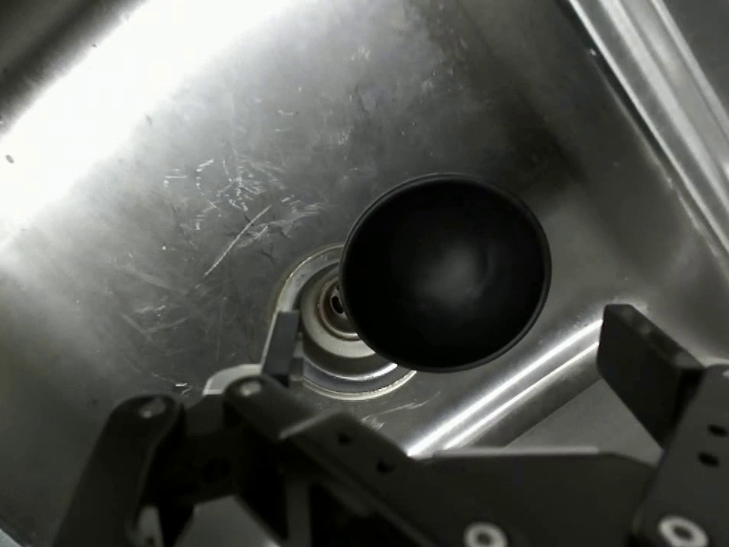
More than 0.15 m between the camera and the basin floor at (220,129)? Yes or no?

yes

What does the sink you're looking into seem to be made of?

Stainless steel

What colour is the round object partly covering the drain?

Black

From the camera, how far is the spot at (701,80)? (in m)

0.230 m

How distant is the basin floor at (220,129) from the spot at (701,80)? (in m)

0.256 m

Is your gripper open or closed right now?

My gripper is open.

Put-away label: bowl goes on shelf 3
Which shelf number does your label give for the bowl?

Shelf 3

